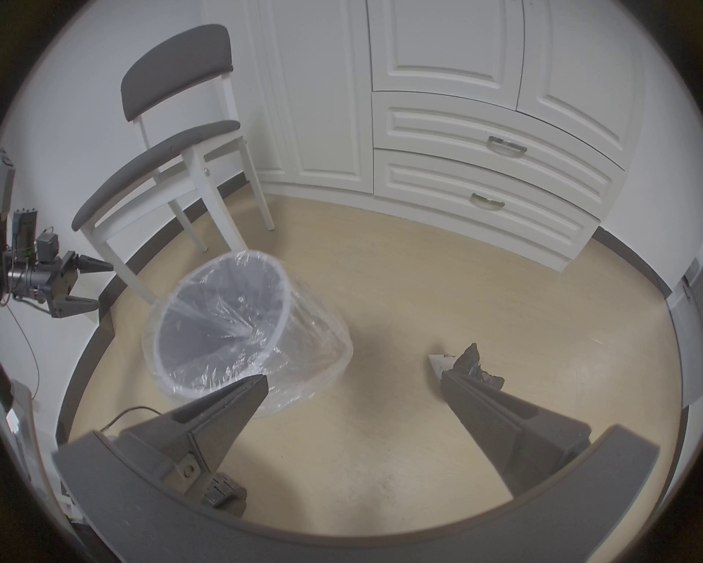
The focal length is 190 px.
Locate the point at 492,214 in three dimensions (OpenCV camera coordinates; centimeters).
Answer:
(46.4, -22.2, 51.8)

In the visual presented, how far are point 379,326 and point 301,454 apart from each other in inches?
12.84

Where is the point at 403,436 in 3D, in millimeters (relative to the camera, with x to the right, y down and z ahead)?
(99, 295, 296)

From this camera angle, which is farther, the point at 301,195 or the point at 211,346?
the point at 301,195

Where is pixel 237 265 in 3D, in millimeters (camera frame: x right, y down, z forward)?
(-183, -27, 277)

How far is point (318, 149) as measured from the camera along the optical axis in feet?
2.111

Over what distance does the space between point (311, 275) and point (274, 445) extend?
447mm

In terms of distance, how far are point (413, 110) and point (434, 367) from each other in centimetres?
66.4

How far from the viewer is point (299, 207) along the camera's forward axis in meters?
0.849

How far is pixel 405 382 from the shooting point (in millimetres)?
362

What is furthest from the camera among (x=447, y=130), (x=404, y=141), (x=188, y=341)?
(x=404, y=141)

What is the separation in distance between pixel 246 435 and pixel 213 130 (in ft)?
2.027

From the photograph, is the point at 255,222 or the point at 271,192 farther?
the point at 271,192

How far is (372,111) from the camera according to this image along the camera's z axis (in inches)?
18.00

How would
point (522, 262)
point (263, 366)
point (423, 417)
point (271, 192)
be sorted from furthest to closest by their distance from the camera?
1. point (271, 192)
2. point (522, 262)
3. point (423, 417)
4. point (263, 366)

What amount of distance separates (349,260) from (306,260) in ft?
0.460

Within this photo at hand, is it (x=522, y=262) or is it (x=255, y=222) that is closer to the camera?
(x=522, y=262)

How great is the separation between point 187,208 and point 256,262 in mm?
1047

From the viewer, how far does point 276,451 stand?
0.931 ft

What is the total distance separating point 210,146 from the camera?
0.834 feet

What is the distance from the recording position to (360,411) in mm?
333

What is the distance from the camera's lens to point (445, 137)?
42.5cm

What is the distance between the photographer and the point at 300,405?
1.132 ft
